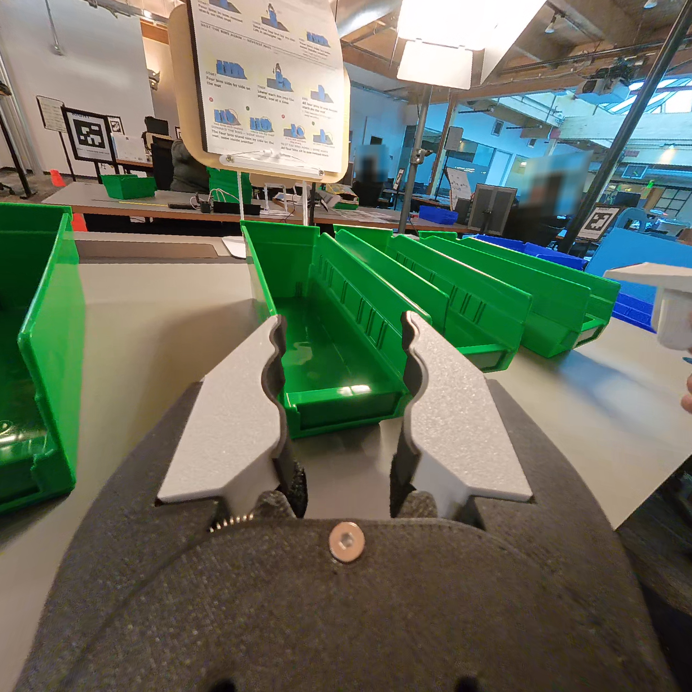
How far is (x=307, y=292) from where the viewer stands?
1.461 ft

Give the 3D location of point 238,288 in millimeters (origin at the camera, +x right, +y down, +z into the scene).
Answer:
(-162, -88, 440)

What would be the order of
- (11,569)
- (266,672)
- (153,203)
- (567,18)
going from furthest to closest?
(567,18)
(153,203)
(11,569)
(266,672)

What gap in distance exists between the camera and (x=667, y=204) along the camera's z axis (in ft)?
15.755

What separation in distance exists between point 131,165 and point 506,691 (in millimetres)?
3827

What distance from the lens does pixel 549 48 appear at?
479.9 centimetres

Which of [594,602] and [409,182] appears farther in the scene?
[409,182]

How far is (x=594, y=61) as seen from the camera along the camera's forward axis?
4.701 m

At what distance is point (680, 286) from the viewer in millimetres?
209

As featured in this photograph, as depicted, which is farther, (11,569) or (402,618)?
(11,569)

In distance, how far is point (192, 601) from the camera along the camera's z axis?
44 millimetres

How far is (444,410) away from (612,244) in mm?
1044

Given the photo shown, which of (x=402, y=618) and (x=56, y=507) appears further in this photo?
(x=56, y=507)

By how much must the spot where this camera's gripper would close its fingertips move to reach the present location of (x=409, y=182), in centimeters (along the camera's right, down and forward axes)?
(18.2, -45.5, 68.4)

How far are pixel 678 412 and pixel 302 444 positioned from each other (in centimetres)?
42.2

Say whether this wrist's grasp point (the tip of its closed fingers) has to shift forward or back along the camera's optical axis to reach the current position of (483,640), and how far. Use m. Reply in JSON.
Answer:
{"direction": "back", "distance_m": 0.112}

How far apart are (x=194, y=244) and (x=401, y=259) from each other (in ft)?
1.398

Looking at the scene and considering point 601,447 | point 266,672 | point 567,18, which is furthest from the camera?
point 567,18

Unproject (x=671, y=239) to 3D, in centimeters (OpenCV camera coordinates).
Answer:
(78.9, -25.8, 70.5)

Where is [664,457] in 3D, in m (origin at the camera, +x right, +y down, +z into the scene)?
(0.287, 0.101, 0.261)

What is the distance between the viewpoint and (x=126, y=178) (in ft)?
4.937

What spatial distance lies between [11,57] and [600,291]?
7724mm

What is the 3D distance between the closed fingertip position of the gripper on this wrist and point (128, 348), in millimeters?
248

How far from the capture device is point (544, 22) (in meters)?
4.384

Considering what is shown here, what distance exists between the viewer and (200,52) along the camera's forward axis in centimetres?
49.6

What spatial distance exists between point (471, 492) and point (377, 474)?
15.5 centimetres

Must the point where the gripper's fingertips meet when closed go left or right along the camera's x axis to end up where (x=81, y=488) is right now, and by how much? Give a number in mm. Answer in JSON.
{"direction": "left", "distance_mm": 153}
